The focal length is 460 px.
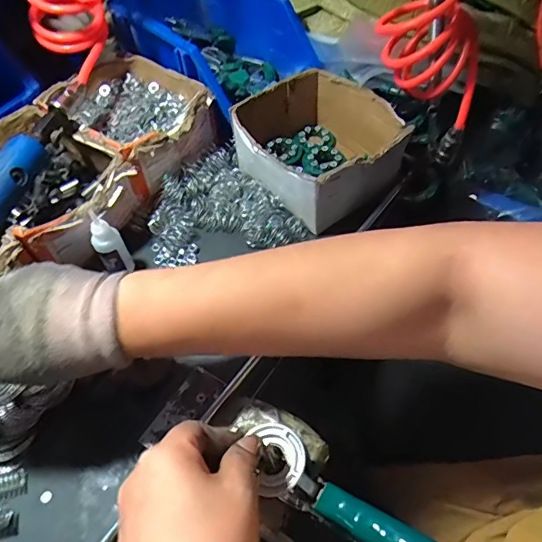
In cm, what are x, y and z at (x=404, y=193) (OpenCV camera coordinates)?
(13.9, -8.1, 47.8)

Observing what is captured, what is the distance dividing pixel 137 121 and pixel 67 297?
0.285 metres

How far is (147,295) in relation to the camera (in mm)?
291

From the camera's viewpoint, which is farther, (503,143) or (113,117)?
(503,143)

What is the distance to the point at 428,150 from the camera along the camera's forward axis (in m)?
0.513

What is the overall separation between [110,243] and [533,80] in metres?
0.575

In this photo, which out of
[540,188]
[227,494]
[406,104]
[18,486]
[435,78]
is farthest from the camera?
[540,188]

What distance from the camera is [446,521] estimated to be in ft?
1.445

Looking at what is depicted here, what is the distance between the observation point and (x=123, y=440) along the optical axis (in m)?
0.390

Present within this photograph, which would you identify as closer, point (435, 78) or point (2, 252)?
point (2, 252)

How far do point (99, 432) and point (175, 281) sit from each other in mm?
180

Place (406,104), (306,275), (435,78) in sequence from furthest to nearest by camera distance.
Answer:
(406,104)
(435,78)
(306,275)

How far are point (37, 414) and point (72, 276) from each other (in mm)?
138

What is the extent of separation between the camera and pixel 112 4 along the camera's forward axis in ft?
1.743

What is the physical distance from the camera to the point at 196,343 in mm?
293

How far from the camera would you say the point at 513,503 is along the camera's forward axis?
412mm

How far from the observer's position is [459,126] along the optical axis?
471 mm

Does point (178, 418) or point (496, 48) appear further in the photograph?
point (496, 48)

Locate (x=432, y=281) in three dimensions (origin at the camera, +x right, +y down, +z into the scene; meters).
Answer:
(0.094, 0.006, 0.267)

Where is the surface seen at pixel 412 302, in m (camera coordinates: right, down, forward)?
(0.086, 0.019, 0.276)

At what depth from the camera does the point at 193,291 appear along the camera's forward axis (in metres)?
0.290

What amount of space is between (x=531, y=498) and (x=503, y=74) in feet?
1.539

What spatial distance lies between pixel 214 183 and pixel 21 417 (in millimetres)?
275
